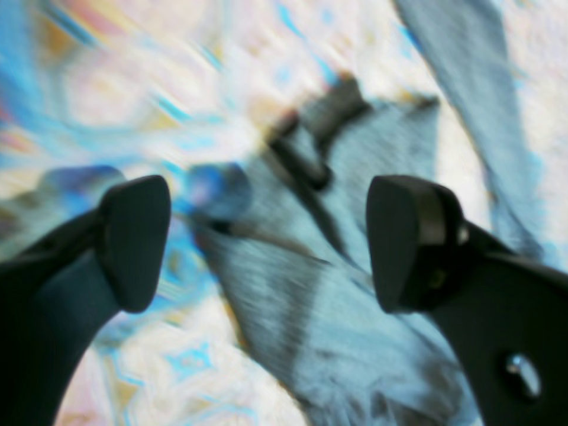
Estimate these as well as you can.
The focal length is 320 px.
depth of pixel 71,177
[mm] Answer in JSON. Answer: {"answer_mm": 132}
how far away is pixel 134,360 from the camera in this shot
[mm] Answer in JSON. Answer: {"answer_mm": 160}
Which one is farther, camera-wise: pixel 315,347 or pixel 432,215? Answer in JSON. Answer: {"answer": "pixel 315,347"}
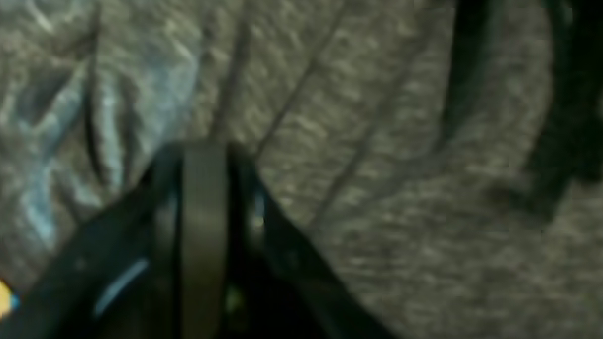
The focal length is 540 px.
depth of pixel 3,224
[mm] Answer in JSON. Answer: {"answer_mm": 94}
how far away is pixel 327,75 from the camera in this shot
[mm] Answer in JSON. Answer: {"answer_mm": 148}
Which one is farther, camera-wise: pixel 552,104 or pixel 196,312? Answer in JSON. Answer: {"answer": "pixel 552,104"}
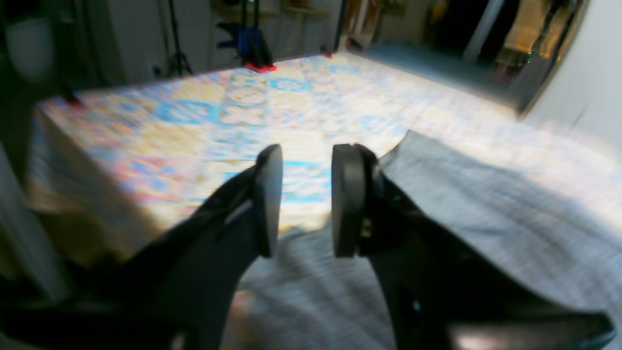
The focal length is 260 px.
depth of pixel 445,196
[mm] Answer in JSON. Answer: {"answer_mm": 370}
how far away is pixel 482,237 from the camera in this shot
[mm] Answer in JSON. Answer: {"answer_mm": 318}
Which one is farther, camera-wise: pixel 561,191 or pixel 313,221? Answer in JSON. Answer: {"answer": "pixel 561,191"}
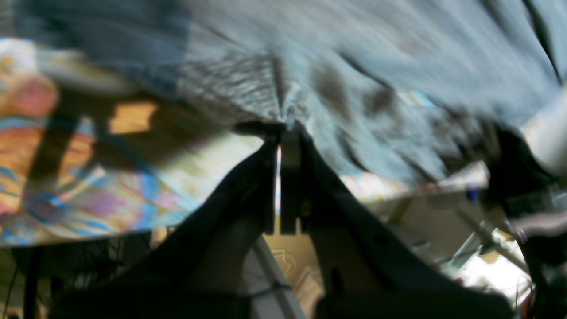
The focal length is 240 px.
depth of pixel 57,175
[mm] Answer in JSON. Answer: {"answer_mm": 109}
